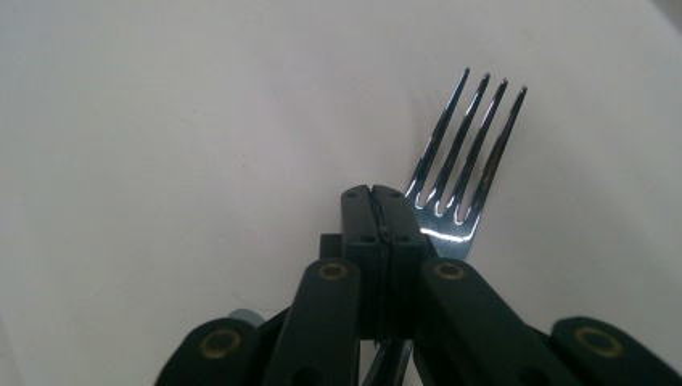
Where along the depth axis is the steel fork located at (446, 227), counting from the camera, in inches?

roughly 3.8 inches

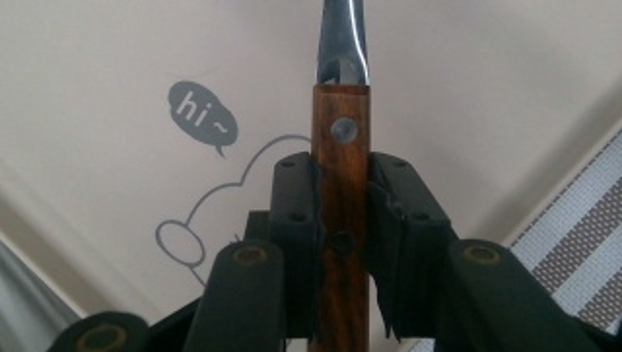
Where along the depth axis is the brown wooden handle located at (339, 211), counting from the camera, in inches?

roughly 3.6 inches

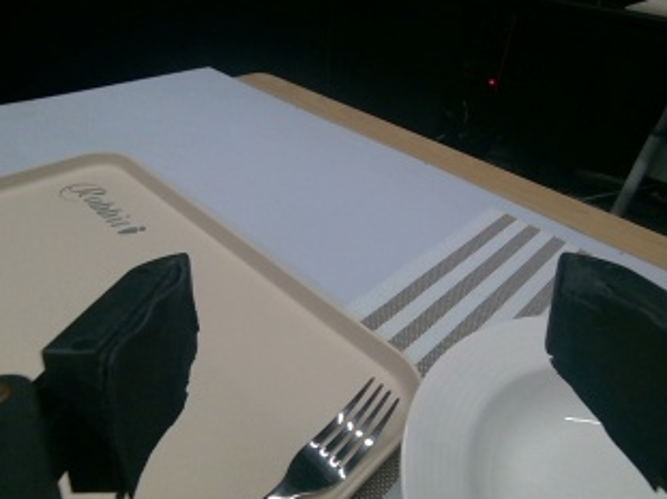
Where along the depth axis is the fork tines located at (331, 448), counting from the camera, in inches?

roughly 8.8 inches

